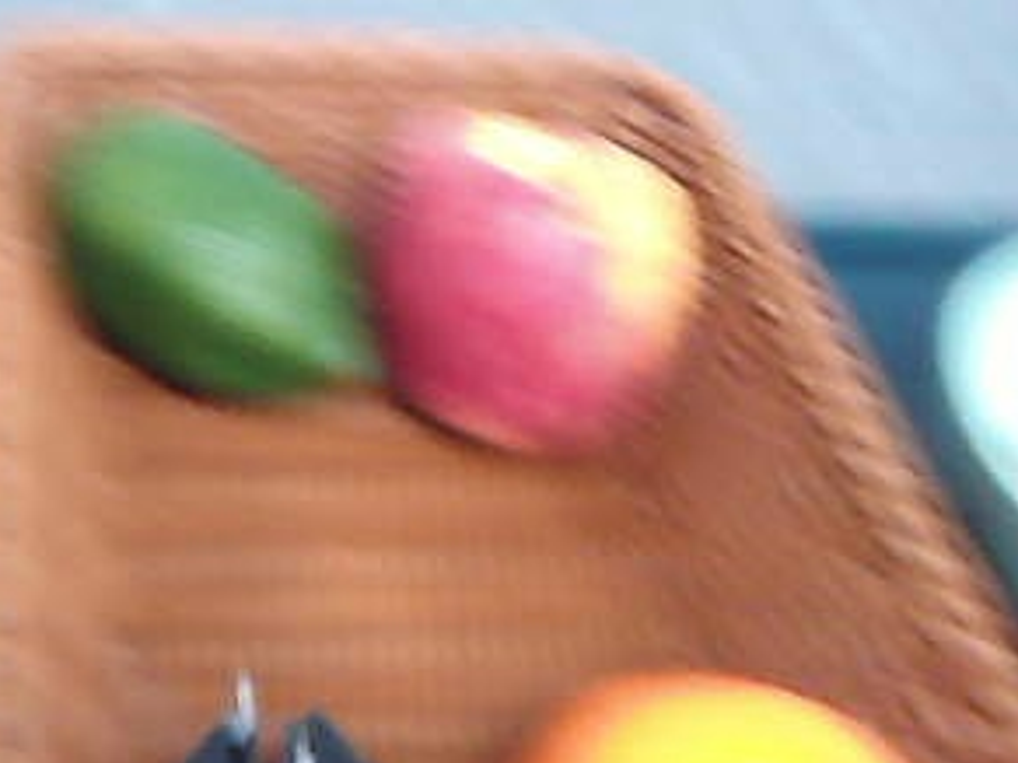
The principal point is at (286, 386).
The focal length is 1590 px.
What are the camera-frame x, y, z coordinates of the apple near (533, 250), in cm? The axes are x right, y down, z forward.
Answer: (5.4, -3.0, 34.5)
